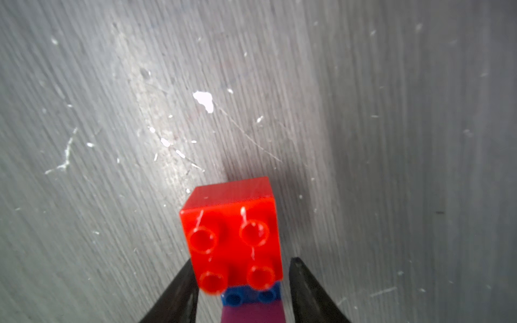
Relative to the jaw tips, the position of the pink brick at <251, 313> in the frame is lower.
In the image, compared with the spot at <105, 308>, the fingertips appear higher.
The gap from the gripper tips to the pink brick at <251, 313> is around 2 centimetres.
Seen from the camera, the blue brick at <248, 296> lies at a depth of 9 centimetres.
